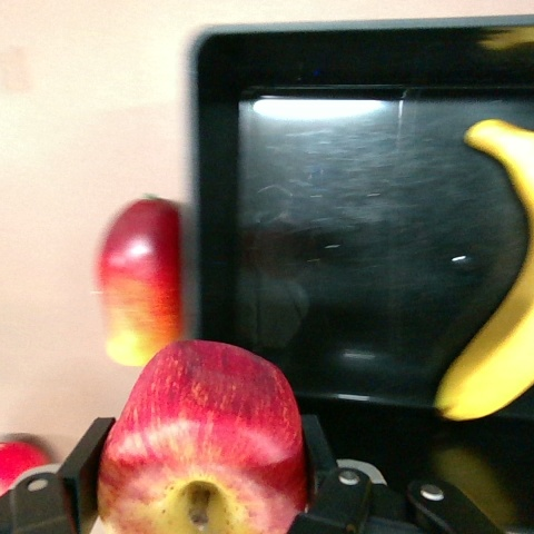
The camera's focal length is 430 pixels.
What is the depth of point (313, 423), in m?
0.146
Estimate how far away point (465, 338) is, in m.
0.297
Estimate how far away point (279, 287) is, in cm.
31.1
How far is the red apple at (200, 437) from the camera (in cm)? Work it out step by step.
Physical size ≈ 6.0 cm
Edge pixels: (108, 437), (303, 437)
Size in the image = 303 − 108 = 195 px
Depth = focal length × physical size / size in the image = 430 × 6.0 / 195 = 13.2 cm
